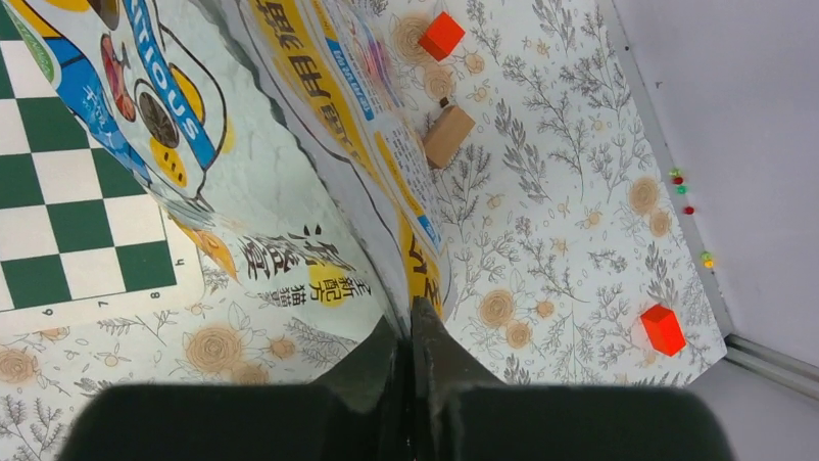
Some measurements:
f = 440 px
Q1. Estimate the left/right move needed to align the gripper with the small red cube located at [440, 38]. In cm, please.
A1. right: 2.2 centimeters

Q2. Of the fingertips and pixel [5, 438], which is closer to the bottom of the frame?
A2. pixel [5, 438]

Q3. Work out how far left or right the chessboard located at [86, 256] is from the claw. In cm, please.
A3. left: 25.0 centimeters

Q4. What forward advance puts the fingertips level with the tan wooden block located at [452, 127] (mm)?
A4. approximately 238 millimeters

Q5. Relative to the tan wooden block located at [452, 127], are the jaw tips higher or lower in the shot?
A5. lower

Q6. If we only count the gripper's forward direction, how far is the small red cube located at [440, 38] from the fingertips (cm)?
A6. approximately 28.0 centimeters

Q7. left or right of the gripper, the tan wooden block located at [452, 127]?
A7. right

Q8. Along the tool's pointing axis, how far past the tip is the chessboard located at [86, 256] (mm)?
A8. approximately 129 millimeters

